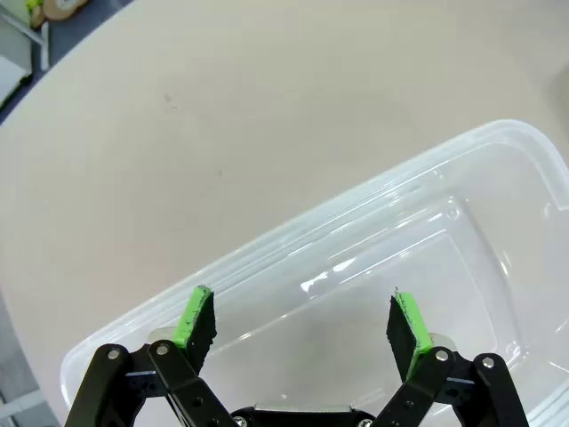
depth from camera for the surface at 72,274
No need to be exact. 269 mm
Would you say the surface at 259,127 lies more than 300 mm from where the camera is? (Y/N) N
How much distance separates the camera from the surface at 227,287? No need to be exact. 247 mm
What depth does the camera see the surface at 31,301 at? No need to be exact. 276 mm
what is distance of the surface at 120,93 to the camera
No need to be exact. 278 mm
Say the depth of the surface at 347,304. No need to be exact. 232 mm
